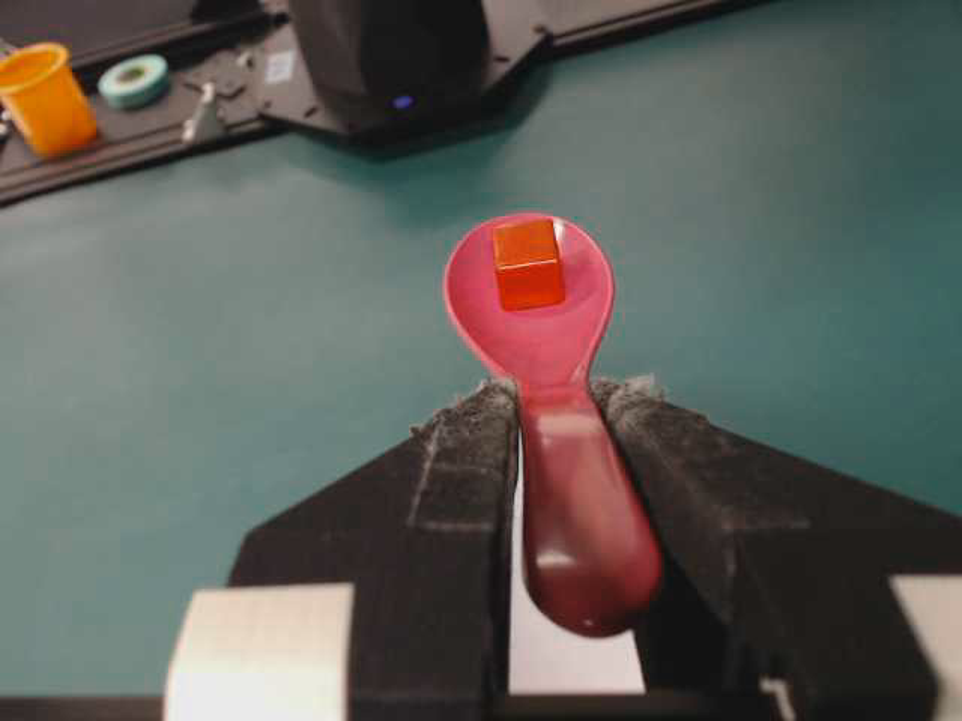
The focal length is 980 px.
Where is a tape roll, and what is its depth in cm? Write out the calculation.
Pixel: (137, 78)
Opposite edges: (99, 93), (169, 74)
Size in the image = sqrt((169 - 99)**2 + (93 - 74)**2) = 73 px
Actual size ~ 5.2 cm
Distance from the camera = focal length * actual size / size in the image = 980 * 5.2 / 73 = 69.8 cm
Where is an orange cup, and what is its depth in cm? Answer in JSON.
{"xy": [45, 98], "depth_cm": 64.9}
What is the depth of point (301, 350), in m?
0.491
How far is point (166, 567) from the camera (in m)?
0.416
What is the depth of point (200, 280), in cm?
54.6
